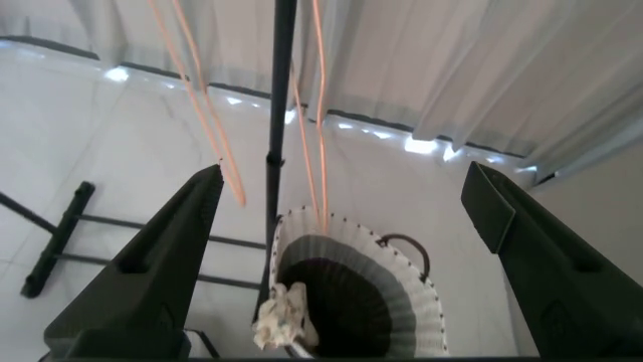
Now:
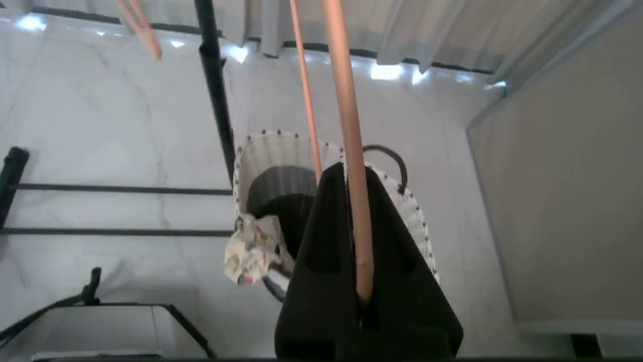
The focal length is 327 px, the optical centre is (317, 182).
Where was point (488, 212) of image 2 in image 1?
[510, 298]
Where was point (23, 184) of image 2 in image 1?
[85, 215]
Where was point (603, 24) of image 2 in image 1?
[634, 136]
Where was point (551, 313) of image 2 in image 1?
out of view
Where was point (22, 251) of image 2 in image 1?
[74, 277]
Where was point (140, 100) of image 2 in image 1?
[194, 149]
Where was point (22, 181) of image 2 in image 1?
[85, 212]
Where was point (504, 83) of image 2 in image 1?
[535, 168]
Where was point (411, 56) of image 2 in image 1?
[445, 134]
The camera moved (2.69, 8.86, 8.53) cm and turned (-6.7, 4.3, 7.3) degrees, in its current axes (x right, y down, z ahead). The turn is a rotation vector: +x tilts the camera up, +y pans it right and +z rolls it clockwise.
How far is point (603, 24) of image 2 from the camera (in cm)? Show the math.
In image 1: (634, 136)
Lens distortion: too large to triangulate
Depth by eye ≈ 95.0 cm
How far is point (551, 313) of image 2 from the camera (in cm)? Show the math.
In image 1: out of view, so can't triangulate
Depth by eye ≈ 98.4 cm
